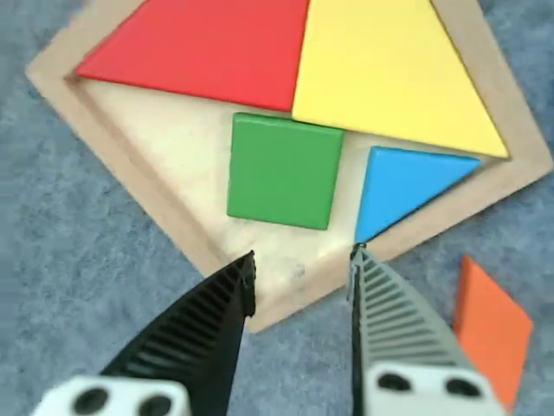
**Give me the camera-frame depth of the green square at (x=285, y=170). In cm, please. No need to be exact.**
~13cm.

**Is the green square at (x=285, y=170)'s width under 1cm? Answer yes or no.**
No.

